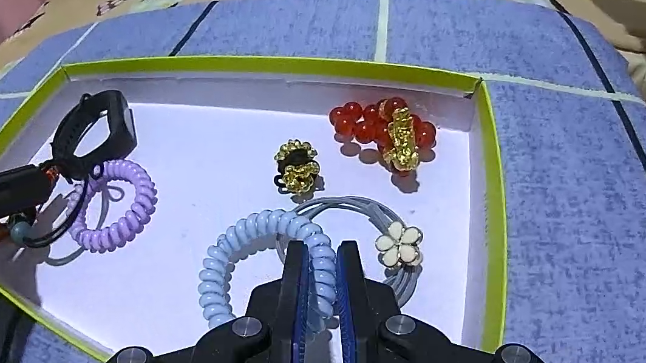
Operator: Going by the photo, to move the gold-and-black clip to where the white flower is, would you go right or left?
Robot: Right
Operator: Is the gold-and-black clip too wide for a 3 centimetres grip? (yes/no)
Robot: No
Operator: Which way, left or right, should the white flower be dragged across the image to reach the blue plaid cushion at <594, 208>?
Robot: Right
